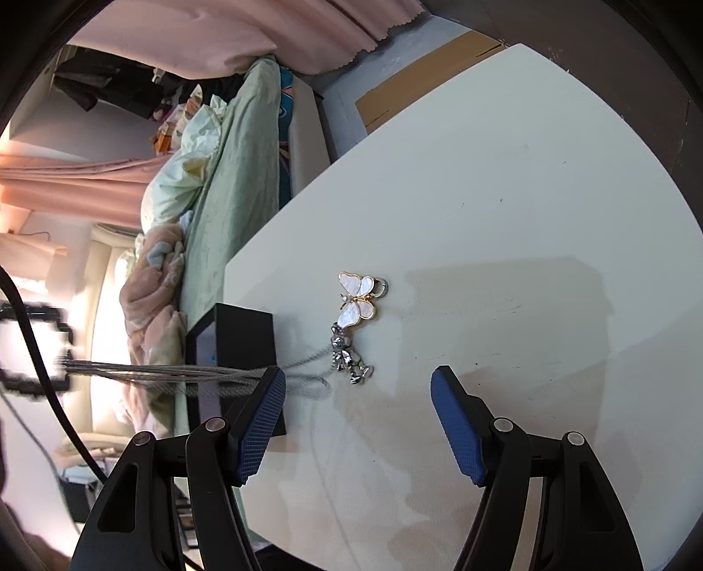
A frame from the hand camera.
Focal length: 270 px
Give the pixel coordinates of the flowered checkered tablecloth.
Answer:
Flowered checkered tablecloth not found
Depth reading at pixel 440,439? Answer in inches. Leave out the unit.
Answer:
4.9
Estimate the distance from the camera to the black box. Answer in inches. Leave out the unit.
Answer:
8.4
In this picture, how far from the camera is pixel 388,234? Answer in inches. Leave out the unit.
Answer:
6.8
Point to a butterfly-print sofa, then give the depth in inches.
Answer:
Not found
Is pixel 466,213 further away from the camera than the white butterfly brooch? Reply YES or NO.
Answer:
NO
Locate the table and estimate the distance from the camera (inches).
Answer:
505,220, 4.7 inches
